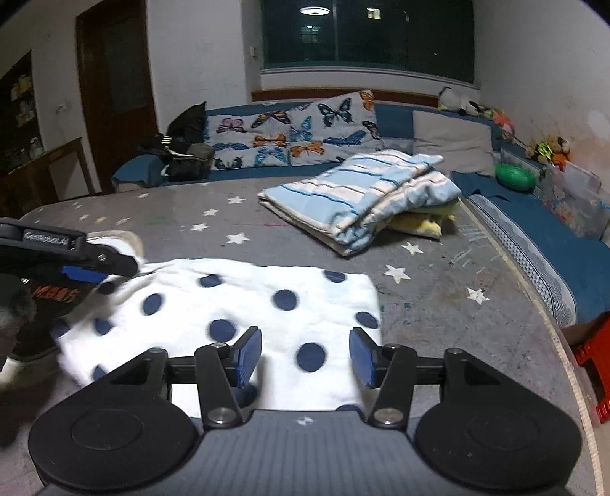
### How far into the scene is the grey star-print mat @ (439, 305), counting from the camera?
0.25 metres

### From the camera's point of view, is the blue sofa @ (534, 236) more than 0.54 metres away? Answer yes or no.
Yes

### camera to the folded blue-striped blanket @ (355, 198) distance pls
0.33 metres

### What's the extra depth of pixel (164, 121) beyond pixel (124, 304)?
1.81 metres

### What depth does the camera see the grey pillow @ (450, 141) at?
1.66 metres

### Work out how far pixel (451, 94) is from the camera's viewpoint.
1.69 metres

### What is the Euclidean distance between the folded blue-striped blanket @ (355, 198) and the grey star-print mat @ (439, 305)?
0.16 metres

### I want to know how far pixel (375, 78) is from the camera.
2.09 metres

